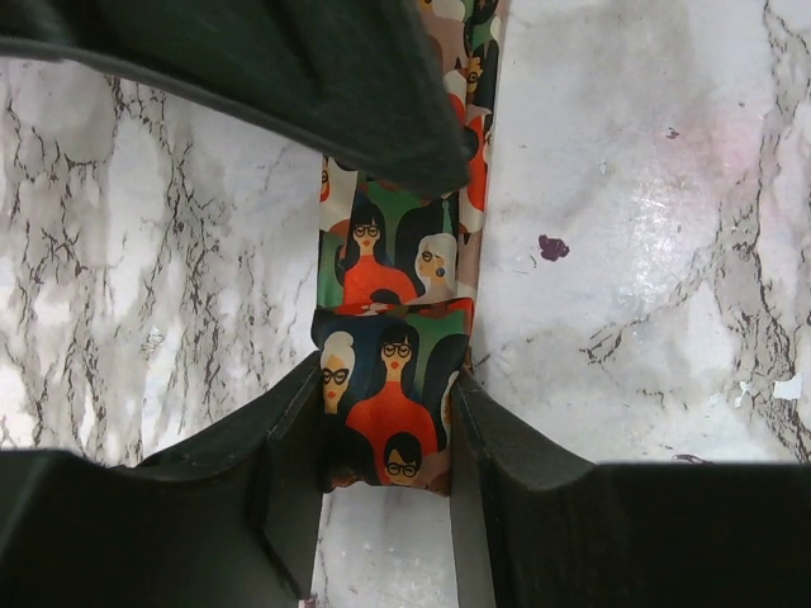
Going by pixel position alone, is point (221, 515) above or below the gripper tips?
Below
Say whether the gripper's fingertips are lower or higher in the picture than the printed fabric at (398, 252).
Lower
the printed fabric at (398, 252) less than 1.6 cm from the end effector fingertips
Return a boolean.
False
